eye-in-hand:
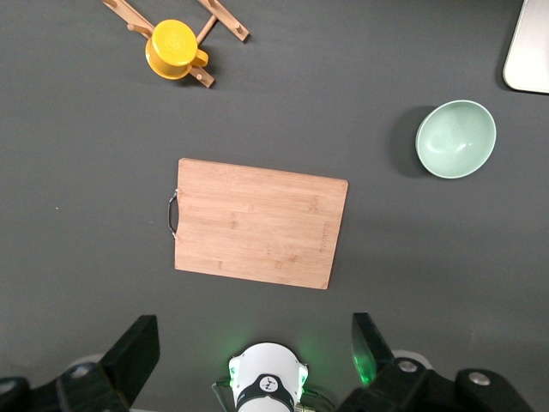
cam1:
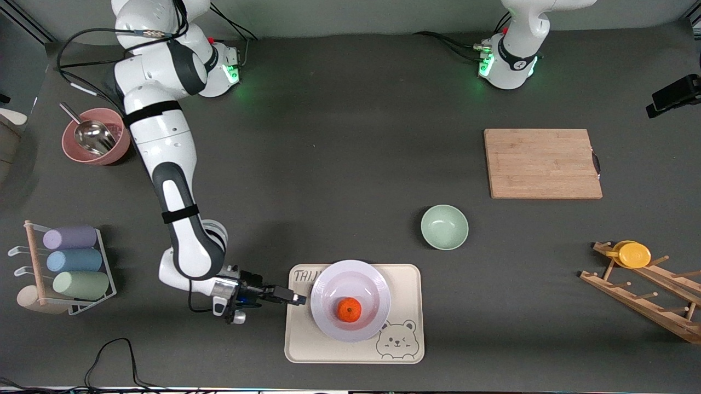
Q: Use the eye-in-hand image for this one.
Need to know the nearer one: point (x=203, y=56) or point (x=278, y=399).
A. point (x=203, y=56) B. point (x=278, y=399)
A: A.
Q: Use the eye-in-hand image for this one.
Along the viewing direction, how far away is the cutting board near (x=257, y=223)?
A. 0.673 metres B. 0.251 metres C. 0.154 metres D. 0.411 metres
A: A.
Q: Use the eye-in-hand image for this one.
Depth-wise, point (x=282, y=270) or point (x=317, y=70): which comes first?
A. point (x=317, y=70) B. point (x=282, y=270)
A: A.
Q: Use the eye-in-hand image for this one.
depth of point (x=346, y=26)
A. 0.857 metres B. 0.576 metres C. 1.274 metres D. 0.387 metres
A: B.
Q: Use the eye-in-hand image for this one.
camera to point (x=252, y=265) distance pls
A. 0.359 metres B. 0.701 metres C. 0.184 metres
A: B.
